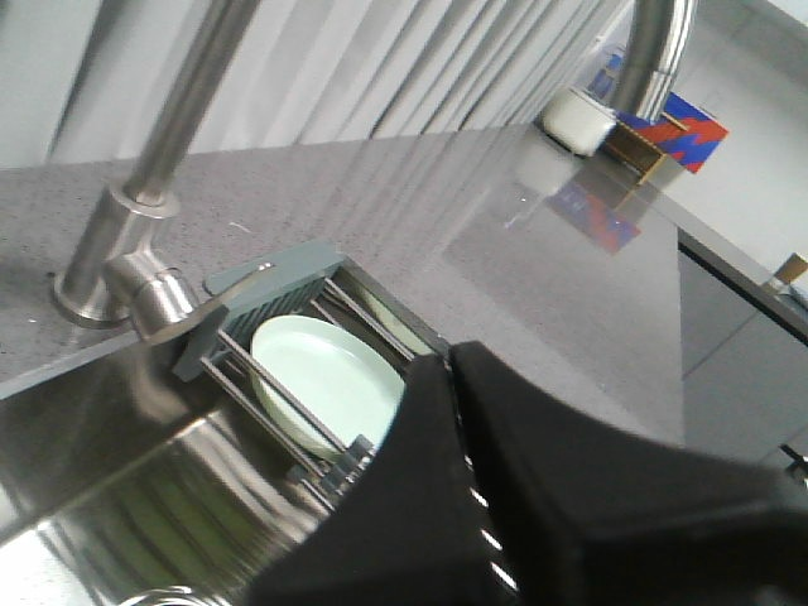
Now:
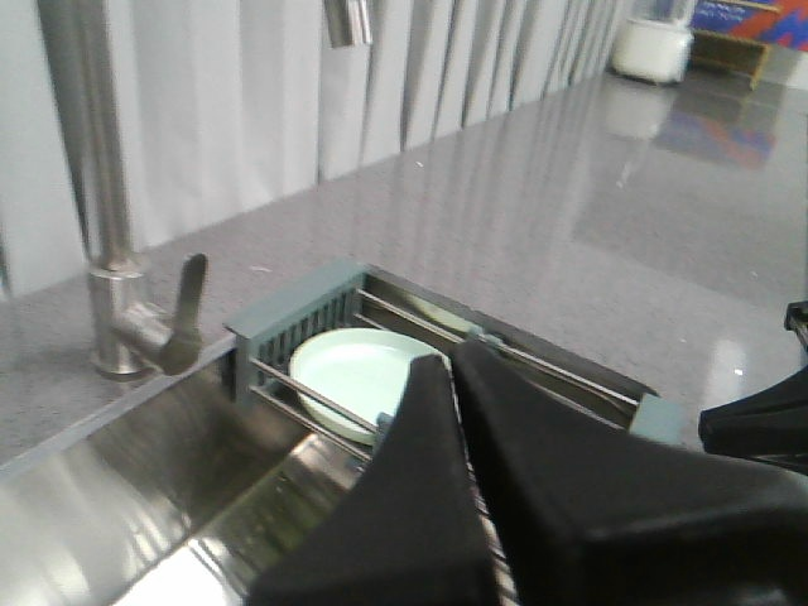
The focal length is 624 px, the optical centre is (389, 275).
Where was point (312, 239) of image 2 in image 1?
[293, 211]
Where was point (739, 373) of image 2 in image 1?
hidden
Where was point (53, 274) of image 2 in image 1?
[9, 157]
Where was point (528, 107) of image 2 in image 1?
[472, 134]
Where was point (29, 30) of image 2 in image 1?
out of view
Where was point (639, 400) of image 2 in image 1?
hidden
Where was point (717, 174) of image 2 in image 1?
[618, 264]
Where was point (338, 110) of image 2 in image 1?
[340, 79]
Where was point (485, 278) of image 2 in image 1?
[447, 309]
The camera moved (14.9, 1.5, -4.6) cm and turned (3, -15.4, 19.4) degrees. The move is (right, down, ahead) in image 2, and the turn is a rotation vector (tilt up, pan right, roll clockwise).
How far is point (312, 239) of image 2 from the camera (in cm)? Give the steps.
Match in image 1: (293, 211)
Lens distortion: small
Without the rotation = (293, 211) rotated by (-3, 15.4, -19.4) degrees = (449, 251)
Parallax in x = 449 - 312 = 137 px
Pixels from centre = 449 - 389 = 60 px
Depth = (focal length · move right - pixels from centre · move ahead) / parallax = (624 · 14.9 - 60 · (-4.6)) / 137 = (9297.6 - (-276)) / 137 = 9573.6 / 137 = 69.9 cm
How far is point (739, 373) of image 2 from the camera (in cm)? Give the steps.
Match in image 1: hidden, so can't triangulate
Depth by eye ≈ 58.9 cm
